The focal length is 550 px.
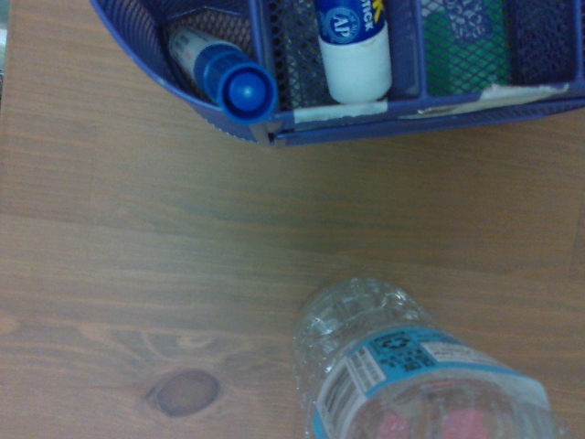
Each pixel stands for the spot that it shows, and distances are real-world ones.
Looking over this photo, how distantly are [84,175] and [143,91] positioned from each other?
0.04 meters

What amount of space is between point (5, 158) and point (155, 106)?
0.222 ft

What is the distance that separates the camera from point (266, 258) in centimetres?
24.8

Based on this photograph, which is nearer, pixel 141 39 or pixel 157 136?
pixel 141 39

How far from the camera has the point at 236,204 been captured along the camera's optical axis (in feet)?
0.81

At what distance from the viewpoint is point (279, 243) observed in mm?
248

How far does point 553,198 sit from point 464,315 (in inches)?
2.60

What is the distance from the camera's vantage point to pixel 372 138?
0.805 feet

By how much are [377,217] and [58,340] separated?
0.15 m

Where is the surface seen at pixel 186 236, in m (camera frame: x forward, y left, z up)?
(0.246, 0.047, -0.010)

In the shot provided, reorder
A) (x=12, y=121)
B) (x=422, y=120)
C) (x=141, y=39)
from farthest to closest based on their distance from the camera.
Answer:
(x=12, y=121)
(x=422, y=120)
(x=141, y=39)

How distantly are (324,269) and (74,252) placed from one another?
4.33 inches

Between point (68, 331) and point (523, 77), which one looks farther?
point (68, 331)

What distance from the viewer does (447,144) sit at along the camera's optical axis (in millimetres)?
247

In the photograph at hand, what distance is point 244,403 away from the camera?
0.25 m

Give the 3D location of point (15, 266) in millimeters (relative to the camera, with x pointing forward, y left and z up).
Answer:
(243, 121, -23)

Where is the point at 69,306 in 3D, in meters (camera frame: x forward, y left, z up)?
(0.246, 0.099, -0.041)

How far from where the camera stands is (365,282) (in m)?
0.24

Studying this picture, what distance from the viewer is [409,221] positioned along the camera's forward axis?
9.83 inches

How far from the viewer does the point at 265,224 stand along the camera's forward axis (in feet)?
0.81

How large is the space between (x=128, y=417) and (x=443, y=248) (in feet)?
0.53

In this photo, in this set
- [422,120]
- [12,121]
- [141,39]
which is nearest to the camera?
[141,39]

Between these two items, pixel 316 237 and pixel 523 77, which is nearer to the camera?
pixel 523 77
